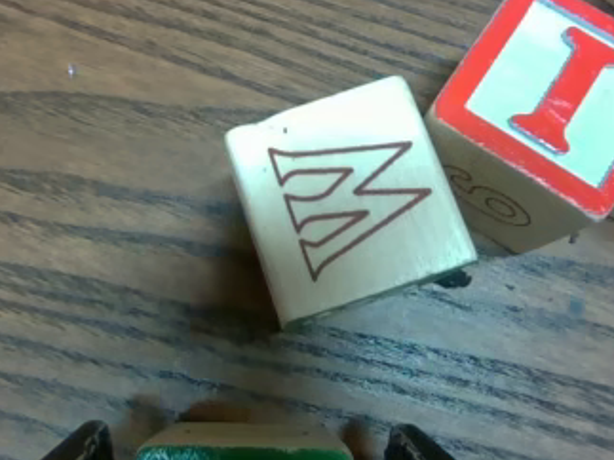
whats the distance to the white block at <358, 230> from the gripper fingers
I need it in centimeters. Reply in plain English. Right now, the white block at <358, 230> is 3.9 cm from the gripper tips.
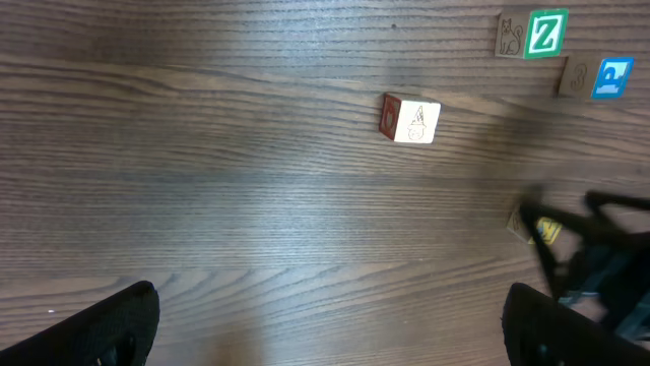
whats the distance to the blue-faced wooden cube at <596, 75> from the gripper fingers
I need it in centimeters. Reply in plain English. Right now, the blue-faced wooden cube at <596, 75> is 28.2 cm from the gripper tips.
